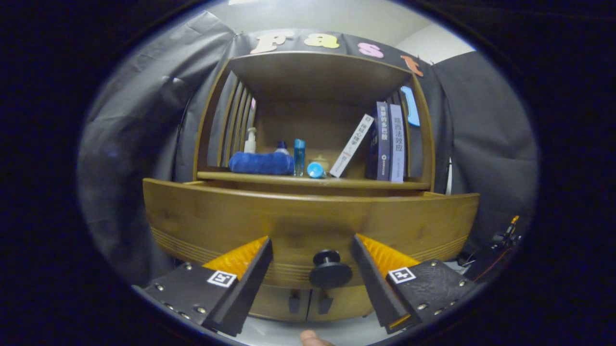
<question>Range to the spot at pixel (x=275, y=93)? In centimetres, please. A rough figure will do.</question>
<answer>Roughly 53 centimetres from the viewpoint.</answer>
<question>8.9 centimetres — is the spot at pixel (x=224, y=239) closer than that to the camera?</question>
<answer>no</answer>
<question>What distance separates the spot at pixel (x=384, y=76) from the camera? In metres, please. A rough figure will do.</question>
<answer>Depth: 0.36 metres.</answer>
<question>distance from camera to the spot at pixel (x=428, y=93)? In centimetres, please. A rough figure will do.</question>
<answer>71 centimetres from the camera.</answer>
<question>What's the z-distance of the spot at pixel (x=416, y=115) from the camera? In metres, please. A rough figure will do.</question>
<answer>Looks like 0.71 metres.</answer>
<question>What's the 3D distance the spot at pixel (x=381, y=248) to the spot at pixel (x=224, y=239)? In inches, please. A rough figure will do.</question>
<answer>I get 7 inches.</answer>
